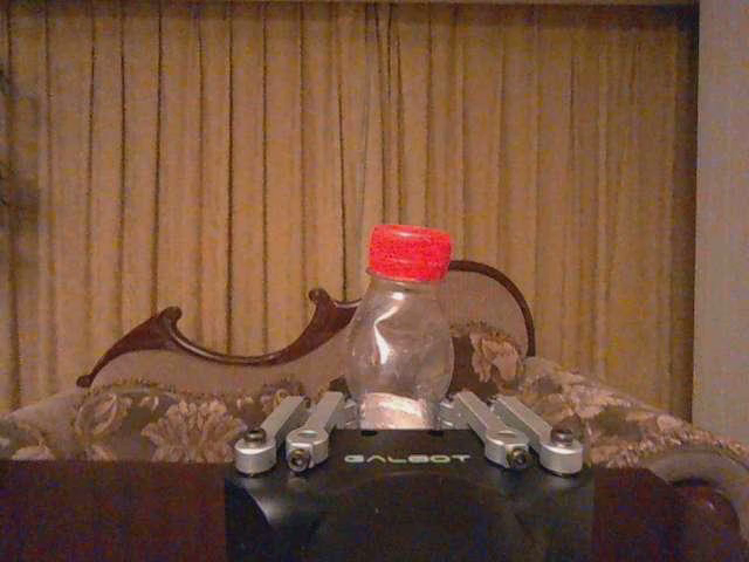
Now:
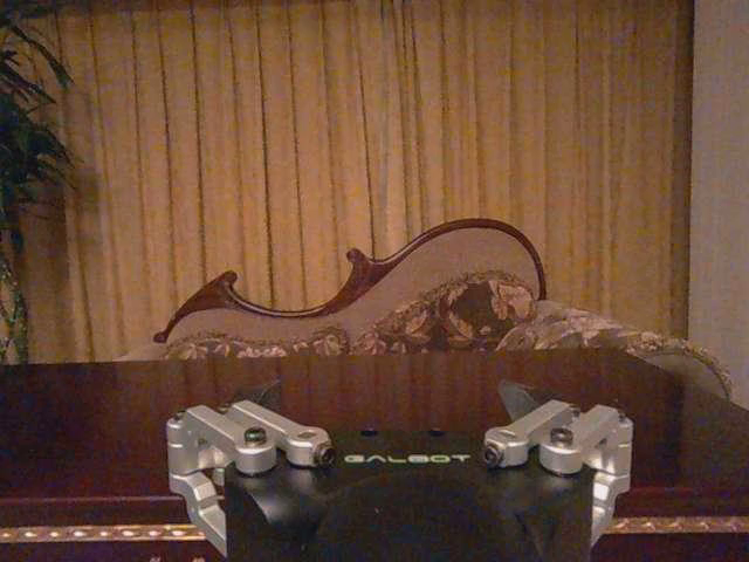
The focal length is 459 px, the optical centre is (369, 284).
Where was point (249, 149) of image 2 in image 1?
[213, 171]
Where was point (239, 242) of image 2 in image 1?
[195, 273]
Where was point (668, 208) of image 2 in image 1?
[667, 259]
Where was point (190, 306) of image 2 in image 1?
[122, 346]
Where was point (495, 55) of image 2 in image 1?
[485, 86]
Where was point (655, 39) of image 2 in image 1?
[654, 80]
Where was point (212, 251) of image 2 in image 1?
[164, 281]
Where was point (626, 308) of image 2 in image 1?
[621, 365]
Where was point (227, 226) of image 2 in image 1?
[183, 254]
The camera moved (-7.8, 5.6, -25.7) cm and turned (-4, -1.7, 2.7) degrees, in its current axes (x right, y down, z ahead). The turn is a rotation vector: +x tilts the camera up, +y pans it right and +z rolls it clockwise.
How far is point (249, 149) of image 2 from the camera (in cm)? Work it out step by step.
Match in image 1: (213, 171)
Lens distortion: small
Corrected for the turn = (213, 171) rotated by (4, 1.7, -2.7) degrees = (219, 145)
Shift in x = 219 − 249 = -30 px
Pixels from centre = 219 − 369 = -150 px
Depth = (focal length × move right − pixels from centre × move ahead) ÷ shift = (459 × (-7.8) − (-150) × (-25.7)) ÷ (-30) = (-3580.2 − 3855) ÷ (-30) = -7435.2 ÷ (-30) = 247.8 cm
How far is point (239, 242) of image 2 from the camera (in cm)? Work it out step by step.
Match in image 1: (195, 273)
Lens distortion: small
Corrected for the turn = (195, 273) rotated by (4, 1.7, -2.7) degrees = (209, 249)
Shift in x = 209 − 239 = -30 px
Pixels from centre = 209 − 369 = -160 px
Depth = (focal length × move right − pixels from centre × move ahead) ÷ shift = (459 × (-7.8) − (-160) × (-25.7)) ÷ (-30) = (-3580.2 − 4112) ÷ (-30) = -7692.2 ÷ (-30) = 256.4 cm
